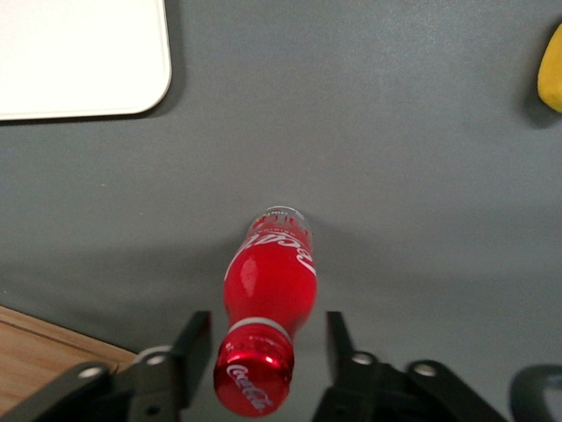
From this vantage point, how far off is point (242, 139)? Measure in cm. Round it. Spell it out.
Twenty-eight centimetres
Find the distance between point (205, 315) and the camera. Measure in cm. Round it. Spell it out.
Fourteen centimetres
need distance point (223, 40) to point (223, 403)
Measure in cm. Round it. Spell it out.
Twenty-five centimetres
